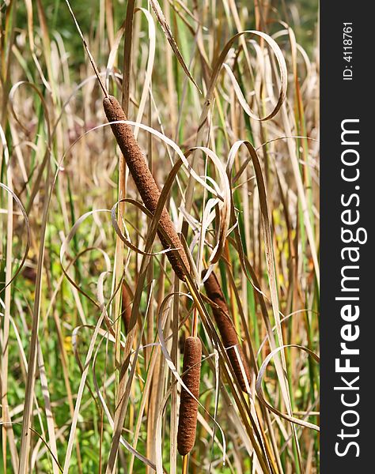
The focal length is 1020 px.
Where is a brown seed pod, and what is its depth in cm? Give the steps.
Location: (144, 182)
Endpoints: (107, 97), (183, 279)
Size in the image = sqrt((183 - 107)**2 + (279 - 97)**2) = 197 px
Actual size ~ 19.5 cm
Depth = focal length * actual size / size in the image = 1020 * 19.5 / 197 = 101.0 cm
